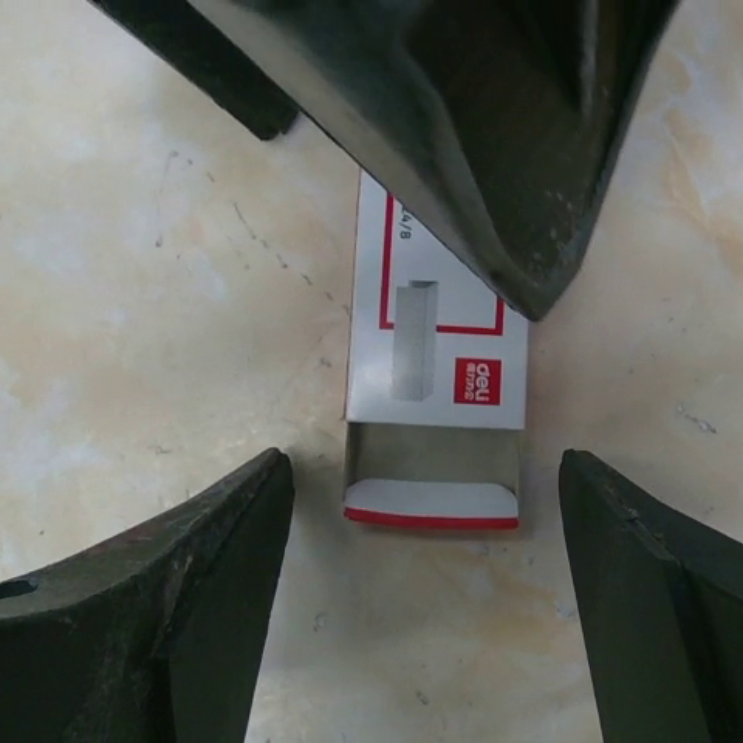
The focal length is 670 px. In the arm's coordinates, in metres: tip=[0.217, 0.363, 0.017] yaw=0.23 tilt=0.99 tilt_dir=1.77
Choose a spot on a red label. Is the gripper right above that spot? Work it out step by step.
Red label: at (475, 370)
Spot straight below the gripper: (427, 467)
Offset right in the picture ≈ 0.010 m
Offset up in the picture ≈ 0.021 m
Picture right, in the arm's axes = (cos(yaw), sin(yaw)) = (cos(0.23), sin(0.23)) = (0.974, 0.228)
Picture up, in the arm's axes = (-sin(yaw), cos(yaw)) = (-0.228, 0.974)
Move = offset right × picture right + offset up × picture up = 0.010 × (0.974, 0.228) + 0.021 × (-0.228, 0.974) = (0.005, 0.023) m
Target = tip + move = (0.217, 0.363) + (0.005, 0.023) = (0.222, 0.386) m
Length of the move = √(0.005² + 0.023²) = 0.024 m
Lined up (within 0.02 m)? 0.024 ≥ 0.02, so no
